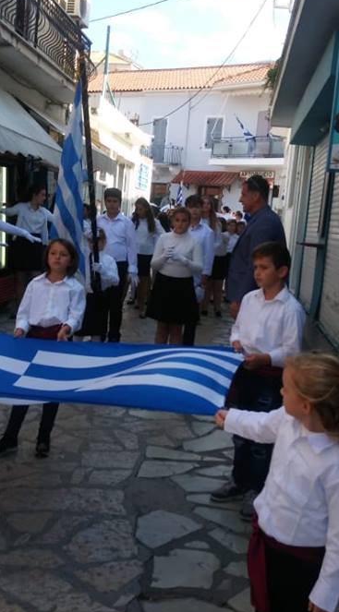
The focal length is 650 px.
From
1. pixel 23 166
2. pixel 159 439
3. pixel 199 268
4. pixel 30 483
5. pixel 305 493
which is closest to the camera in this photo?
pixel 305 493

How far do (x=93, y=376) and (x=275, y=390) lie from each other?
1.09 metres

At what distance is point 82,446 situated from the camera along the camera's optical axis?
16.4ft

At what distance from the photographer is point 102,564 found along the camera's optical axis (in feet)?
11.0

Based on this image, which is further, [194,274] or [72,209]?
[194,274]

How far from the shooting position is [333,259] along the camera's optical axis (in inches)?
356

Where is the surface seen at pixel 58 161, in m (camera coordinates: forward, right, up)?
(10.23, -1.78, 2.32)

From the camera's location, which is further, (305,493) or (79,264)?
(79,264)

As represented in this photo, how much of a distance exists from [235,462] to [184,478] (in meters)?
0.51

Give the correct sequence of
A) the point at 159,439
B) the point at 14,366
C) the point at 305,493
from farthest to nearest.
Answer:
the point at 159,439, the point at 14,366, the point at 305,493

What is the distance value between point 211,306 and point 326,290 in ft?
11.9

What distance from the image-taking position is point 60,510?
3.87 meters

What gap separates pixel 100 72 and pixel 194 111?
21.0ft

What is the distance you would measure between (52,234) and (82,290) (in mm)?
1559

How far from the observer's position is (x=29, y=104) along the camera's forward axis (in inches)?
489

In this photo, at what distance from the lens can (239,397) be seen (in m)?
3.90

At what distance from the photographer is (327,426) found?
2121mm

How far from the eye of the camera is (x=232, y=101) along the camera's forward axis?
39.4 m

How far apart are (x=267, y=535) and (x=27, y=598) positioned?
1.33m

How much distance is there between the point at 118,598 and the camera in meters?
3.08

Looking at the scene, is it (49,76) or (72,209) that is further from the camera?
(49,76)

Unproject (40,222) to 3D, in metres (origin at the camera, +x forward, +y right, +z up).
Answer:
(9.36, -1.89, 1.22)

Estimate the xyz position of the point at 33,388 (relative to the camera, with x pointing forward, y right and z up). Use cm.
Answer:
(321, -67, -41)
